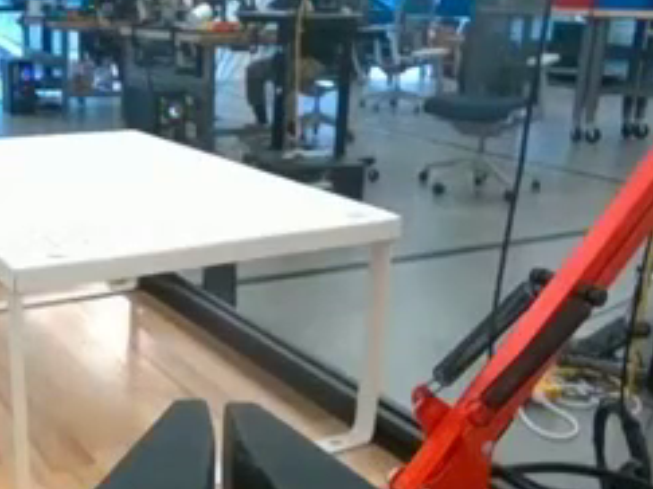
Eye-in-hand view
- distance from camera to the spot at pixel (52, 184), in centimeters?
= 51.9
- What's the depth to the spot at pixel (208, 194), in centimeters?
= 51.4
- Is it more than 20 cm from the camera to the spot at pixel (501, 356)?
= Yep
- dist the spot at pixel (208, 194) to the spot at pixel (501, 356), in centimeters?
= 21.2
